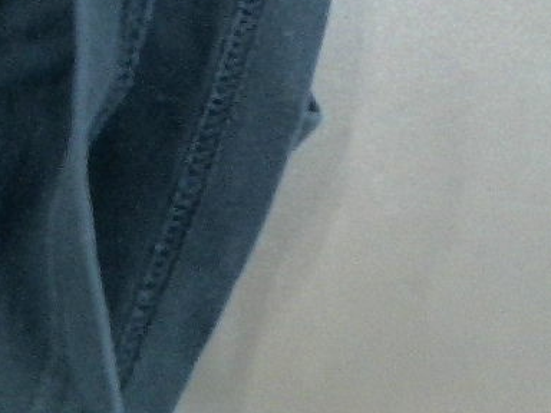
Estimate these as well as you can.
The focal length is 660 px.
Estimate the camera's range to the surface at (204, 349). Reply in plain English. Seen from the camera, the surface at (204, 349) lies at a depth of 15.2 centimetres.
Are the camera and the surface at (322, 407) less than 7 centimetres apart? No.
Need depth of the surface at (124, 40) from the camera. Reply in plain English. The camera depth at the surface at (124, 40) is 12.7 centimetres.
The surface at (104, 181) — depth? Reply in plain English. The depth of the surface at (104, 181) is 13.0 centimetres.
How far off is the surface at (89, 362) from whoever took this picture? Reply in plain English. The surface at (89, 362) lies at roughly 13.1 centimetres from the camera.
